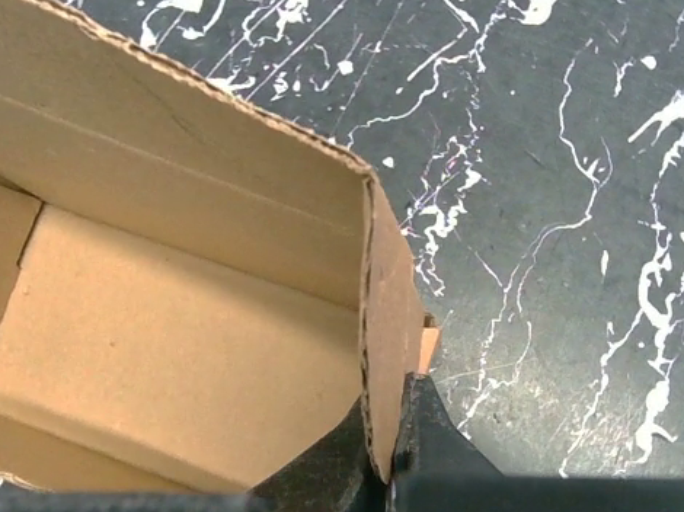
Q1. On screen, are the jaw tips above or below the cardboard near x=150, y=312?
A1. Below.

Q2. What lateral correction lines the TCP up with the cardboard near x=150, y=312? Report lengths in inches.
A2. 4.0 inches left.

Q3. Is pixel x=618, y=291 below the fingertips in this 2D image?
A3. No.

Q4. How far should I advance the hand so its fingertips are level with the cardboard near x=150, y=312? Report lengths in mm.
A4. About 80 millimeters.

